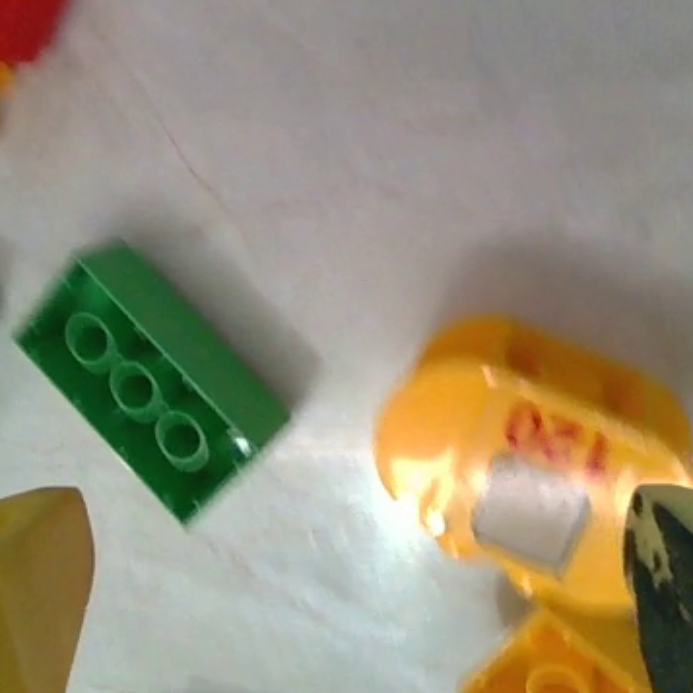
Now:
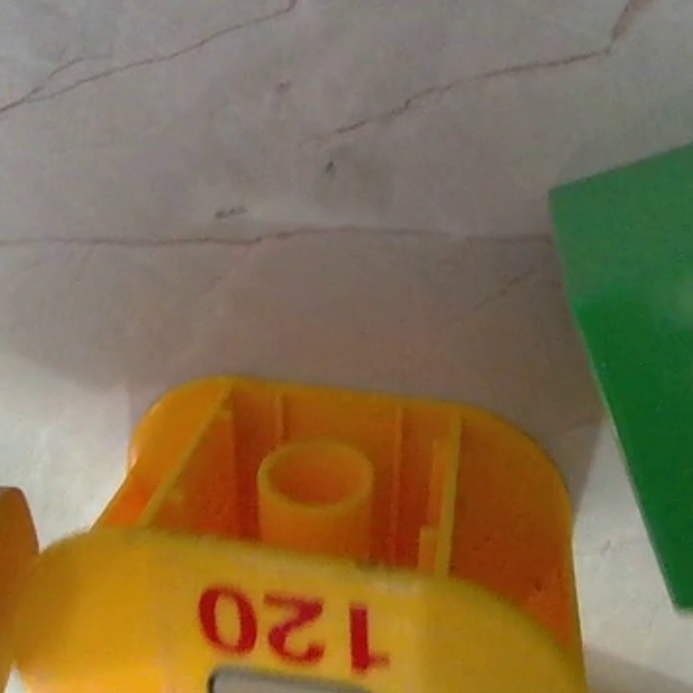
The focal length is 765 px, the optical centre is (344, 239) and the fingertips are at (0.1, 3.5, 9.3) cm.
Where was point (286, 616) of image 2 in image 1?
[560, 429]
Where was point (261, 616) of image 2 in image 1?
[545, 426]
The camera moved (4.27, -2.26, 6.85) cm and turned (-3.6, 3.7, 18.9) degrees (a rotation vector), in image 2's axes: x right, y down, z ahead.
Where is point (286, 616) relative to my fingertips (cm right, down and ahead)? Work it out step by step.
Same point in image 1: (560, 429)
Lens distortion: small
Without the rotation = (560, 429) rotated by (3.6, -3.7, -18.9) degrees = (547, 307)
Shift in y = 307 - 616 = -309 px
Pixels from centre = 307 - 239 = 68 px
Depth = (focal length · move down - pixels from centre · move ahead) / shift = (765 · (-2.26) - 68 · 6.85) / (-309) = (-1728.9 - 465.8) / (-309) = -2194.7 / (-309) = 7.1 cm
Right of the camera = (x - centre x) · depth / focal length = (286 - 344) · 7.1 / 765 = -0.5 cm
Down from the camera = (y - centre y) · depth / focal length = (616 - 239) · 7.1 / 765 = 3.5 cm
From the fingertips = (right, down, depth) - fingertips = (-0.5, 3.5, 7.1) - (0.1, 3.5, 9.3) = (-0.6, 0.0, -2.2) cm
Between the fingers? yes
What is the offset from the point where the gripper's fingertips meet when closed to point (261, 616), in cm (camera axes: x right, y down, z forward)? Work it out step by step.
Same point in image 1: (545, 426)
Lens distortion: small
Without the rotation = (545, 426) rotated by (3.6, -3.7, -18.9) degrees = (532, 309)
Shift in y = 309 - 616 = -307 px
Pixels from centre = 309 - 239 = 70 px
Depth = (focal length · move down - pixels from centre · move ahead) / shift = (765 · (-2.26) - 70 · 6.85) / (-307) = (-1728.9 - 479.5) / (-307) = -2208.4 / (-307) = 7.2 cm
Right of the camera = (x - centre x) · depth / focal length = (261 - 344) · 7.2 / 765 = -0.8 cm
Down from the camera = (y - centre y) · depth / focal length = (616 - 239) · 7.2 / 765 = 3.5 cm
From the fingertips = (right, down, depth) - fingertips = (-0.8, 3.5, 7.2) - (0.1, 3.5, 9.3) = (-0.9, 0.0, -2.1) cm
Between the fingers? yes
